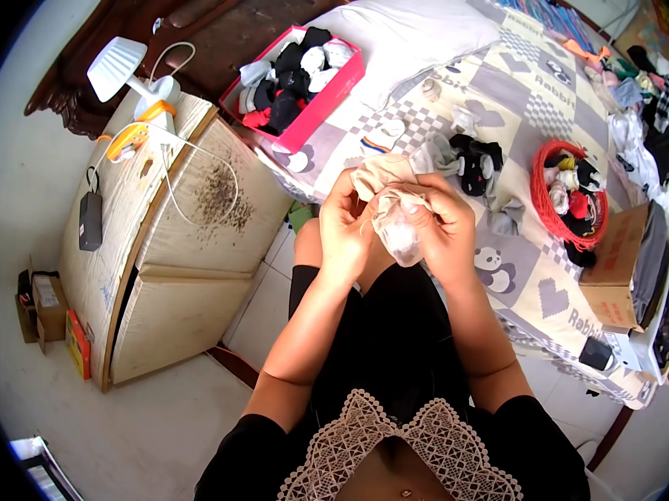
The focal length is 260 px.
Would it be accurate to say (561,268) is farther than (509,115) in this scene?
No

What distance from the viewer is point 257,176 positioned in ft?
2.202

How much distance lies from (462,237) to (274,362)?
0.297m

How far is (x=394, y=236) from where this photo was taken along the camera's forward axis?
0.264 metres

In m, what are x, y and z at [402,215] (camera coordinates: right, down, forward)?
(0.067, -0.035, 0.246)

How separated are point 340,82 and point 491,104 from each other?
44.7 cm

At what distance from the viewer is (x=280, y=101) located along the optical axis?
46.9 cm

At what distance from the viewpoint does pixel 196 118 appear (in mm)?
390

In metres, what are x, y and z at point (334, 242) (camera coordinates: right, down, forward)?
(0.000, -0.008, 0.259)

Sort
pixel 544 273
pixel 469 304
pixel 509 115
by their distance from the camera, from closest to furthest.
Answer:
pixel 469 304 < pixel 544 273 < pixel 509 115

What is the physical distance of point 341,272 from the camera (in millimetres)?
265

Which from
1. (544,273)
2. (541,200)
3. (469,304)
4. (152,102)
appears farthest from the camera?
(544,273)

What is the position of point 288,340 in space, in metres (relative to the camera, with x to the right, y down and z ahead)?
(-0.063, 0.122, 0.331)

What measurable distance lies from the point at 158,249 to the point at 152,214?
0.091 meters

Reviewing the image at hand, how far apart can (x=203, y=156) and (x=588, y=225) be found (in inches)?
34.87

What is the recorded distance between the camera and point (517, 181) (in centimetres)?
51.7

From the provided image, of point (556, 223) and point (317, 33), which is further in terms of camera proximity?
point (317, 33)

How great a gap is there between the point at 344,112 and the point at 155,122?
0.447 meters

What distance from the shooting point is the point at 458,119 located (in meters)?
0.532

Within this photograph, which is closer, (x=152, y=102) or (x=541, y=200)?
(x=152, y=102)

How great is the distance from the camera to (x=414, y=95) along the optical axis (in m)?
0.583

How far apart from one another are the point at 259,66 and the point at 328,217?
0.481 meters

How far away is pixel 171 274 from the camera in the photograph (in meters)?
0.528
